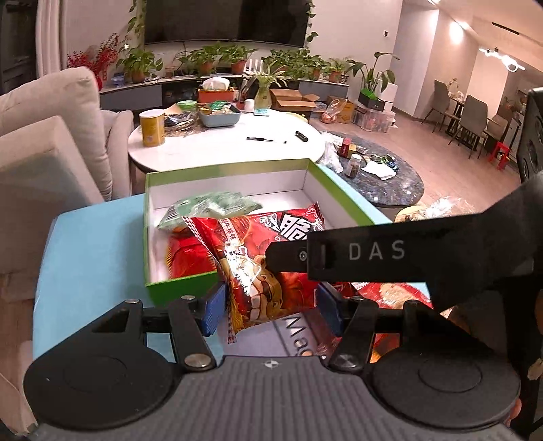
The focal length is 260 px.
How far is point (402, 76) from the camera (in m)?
3.208
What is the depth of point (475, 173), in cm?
241.4
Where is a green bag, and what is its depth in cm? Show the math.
Position in the image: (209, 207)
Edges: (162, 217), (251, 198)
Size in pixels = sqrt((251 - 162)^2 + (217 - 198)^2) = 91 px
Real size: about 11.3 cm
Depth = focal length * real size / size in pixels = 260 * 11.3 / 91 = 32.3 cm
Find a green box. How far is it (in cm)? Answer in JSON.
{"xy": [176, 285], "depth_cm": 21.1}
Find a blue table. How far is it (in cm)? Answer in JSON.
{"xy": [92, 245], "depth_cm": 30.2}
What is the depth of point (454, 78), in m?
3.159
